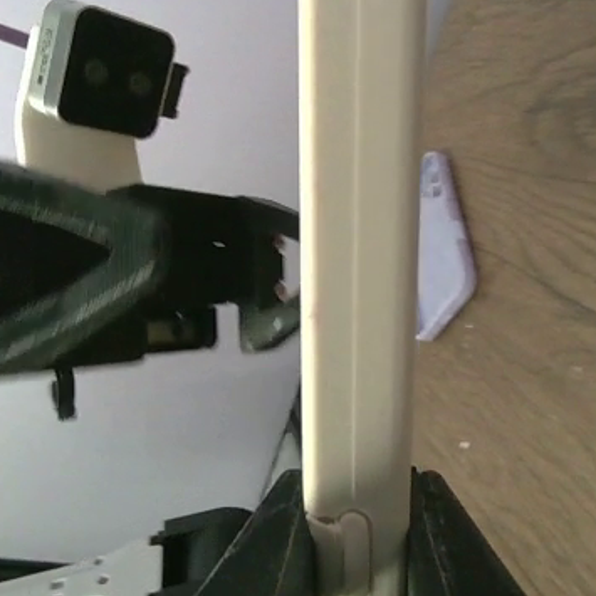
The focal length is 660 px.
[request] How far is the white plastic phone case at (447, 269) in front of your fingers, counting only the gripper's forward direction?
1) 20.9cm
2) 36.3cm
[reply] 2) 36.3cm
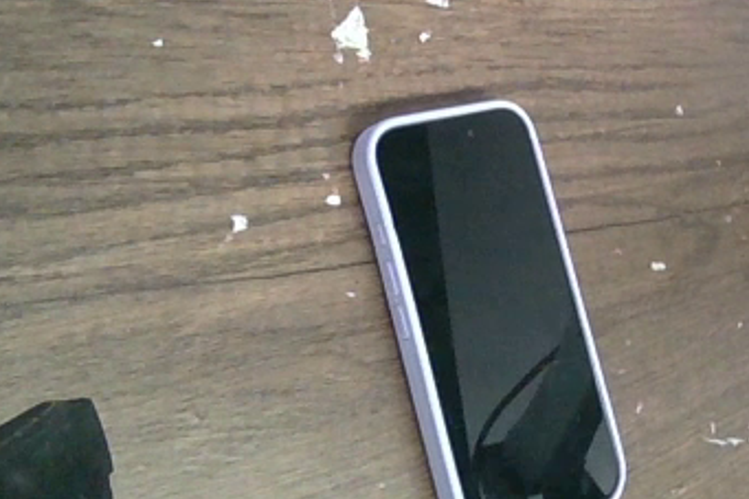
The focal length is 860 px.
[request] How far is the phone at (521, 438) in front of your fingers, counting only the gripper's forward direction?
1) 14.6cm
2) 30.6cm
3) 64.2cm
[reply] 1) 14.6cm
